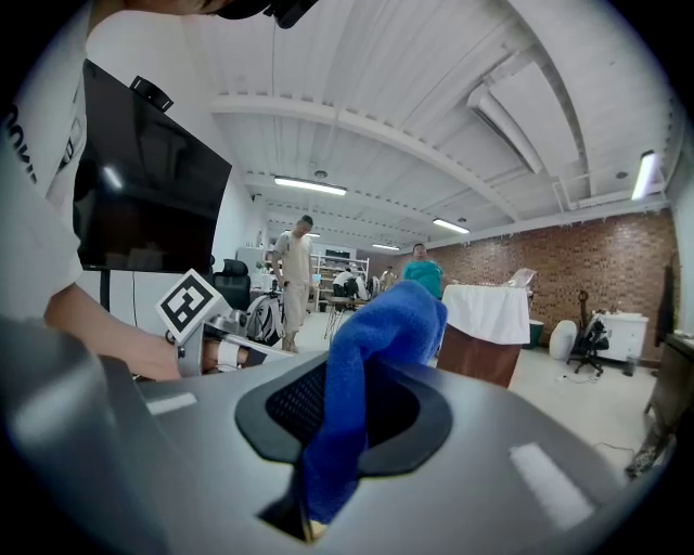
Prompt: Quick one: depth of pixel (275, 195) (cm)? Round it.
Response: About 358 centimeters from the camera.

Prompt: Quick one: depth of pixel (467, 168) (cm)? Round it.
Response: About 200 centimeters from the camera.

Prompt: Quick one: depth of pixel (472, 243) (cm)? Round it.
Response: About 410 centimeters from the camera.

